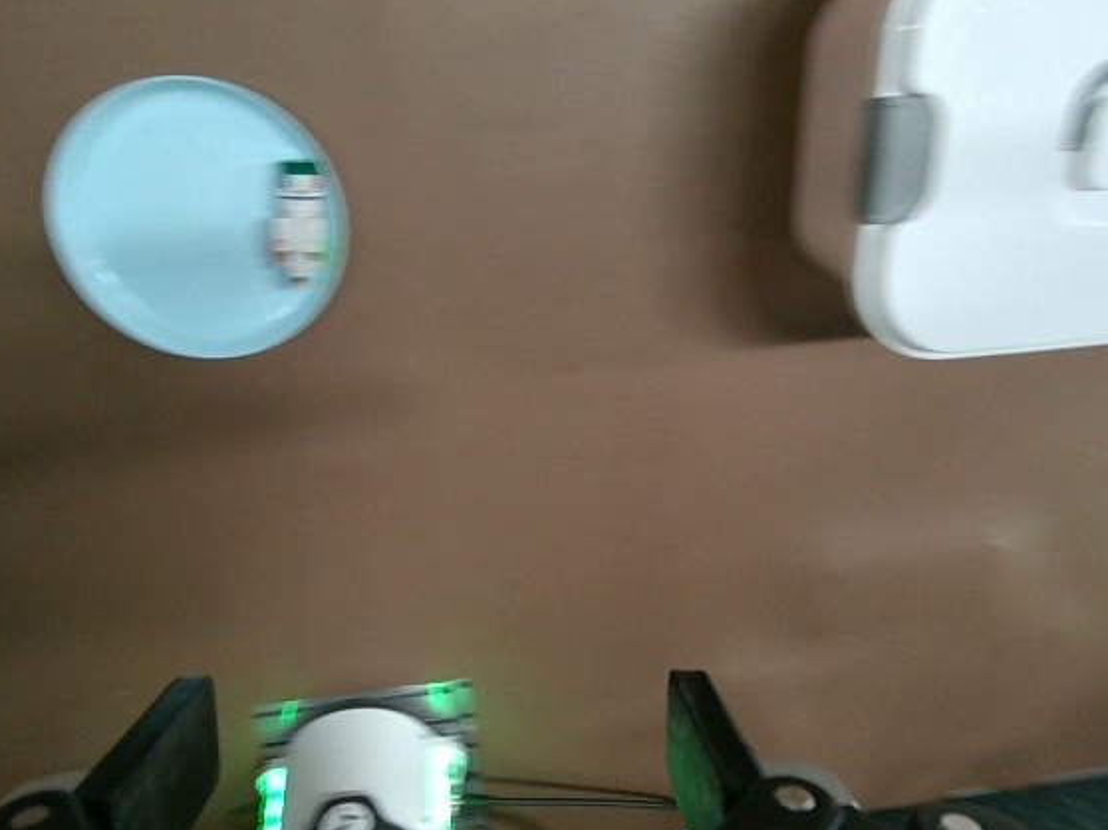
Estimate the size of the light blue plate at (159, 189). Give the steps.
Actual size ≈ 19.2 cm
Edge pixels: (46, 216), (346, 216)
Apparent size = 346 - 46 = 300 px
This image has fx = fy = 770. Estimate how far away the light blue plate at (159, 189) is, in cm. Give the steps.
Distance = focal length × actual size / apparent size = 770 × 19.2 / 300 = 49.3 cm
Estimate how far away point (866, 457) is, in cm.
65.8
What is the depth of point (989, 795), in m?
0.859
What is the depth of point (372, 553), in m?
0.643
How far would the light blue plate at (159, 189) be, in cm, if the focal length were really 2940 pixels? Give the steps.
Distance = focal length × actual size / apparent size = 2940 × 19.2 / 300 = 188.2 cm
